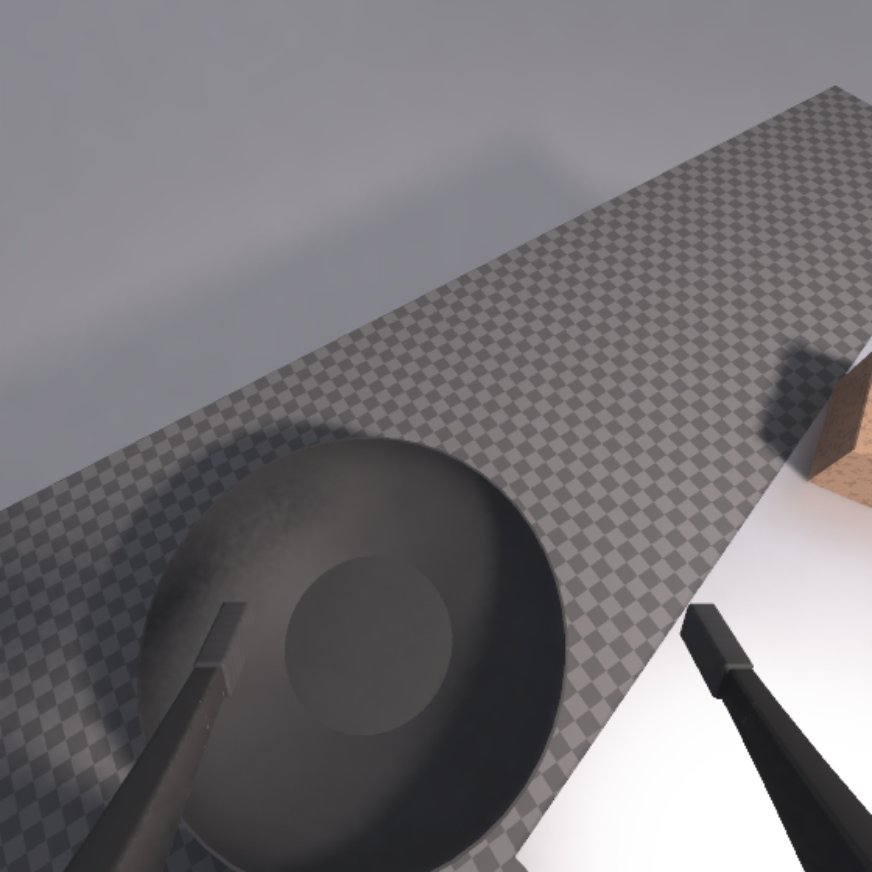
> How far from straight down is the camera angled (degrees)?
28 deg.
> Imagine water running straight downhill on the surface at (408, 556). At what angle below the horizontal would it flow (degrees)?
21 deg.
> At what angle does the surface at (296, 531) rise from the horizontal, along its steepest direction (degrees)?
29 deg.
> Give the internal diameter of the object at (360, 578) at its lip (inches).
7 inches.
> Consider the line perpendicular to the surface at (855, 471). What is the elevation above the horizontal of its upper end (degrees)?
0 deg.
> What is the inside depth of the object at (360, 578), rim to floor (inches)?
2 inches.
